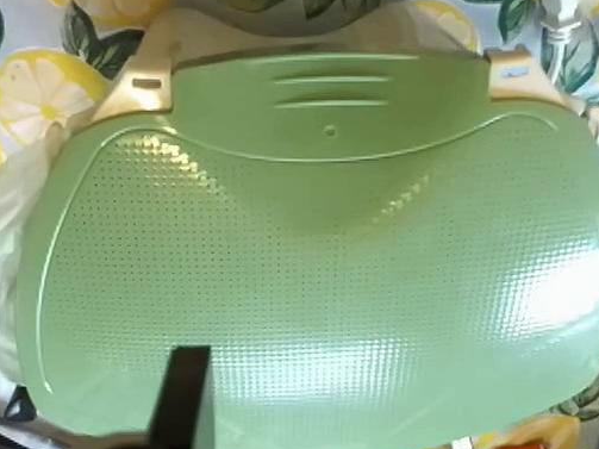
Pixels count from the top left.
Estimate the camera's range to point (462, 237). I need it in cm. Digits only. 32.7
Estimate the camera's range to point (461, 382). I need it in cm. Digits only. 35.7
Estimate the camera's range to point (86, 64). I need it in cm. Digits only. 55.0
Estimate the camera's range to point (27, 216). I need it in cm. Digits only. 31.5
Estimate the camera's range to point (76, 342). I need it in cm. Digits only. 32.3
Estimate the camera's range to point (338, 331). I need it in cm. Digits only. 33.2
